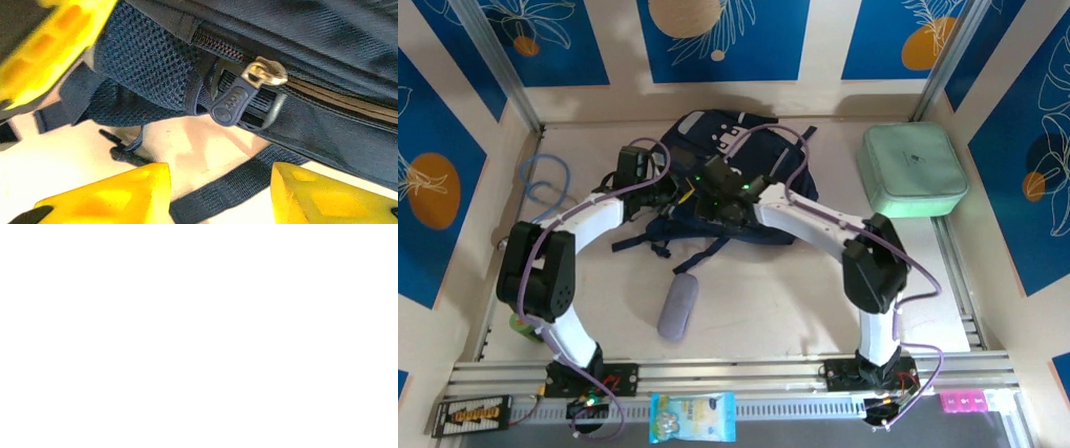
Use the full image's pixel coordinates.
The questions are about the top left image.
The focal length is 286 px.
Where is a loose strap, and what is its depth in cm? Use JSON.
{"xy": [226, 191], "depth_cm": 22.3}
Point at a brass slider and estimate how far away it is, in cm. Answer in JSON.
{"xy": [266, 75], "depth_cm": 10.8}
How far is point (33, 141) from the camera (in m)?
0.31
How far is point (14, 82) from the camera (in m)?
0.09
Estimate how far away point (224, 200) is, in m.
0.22
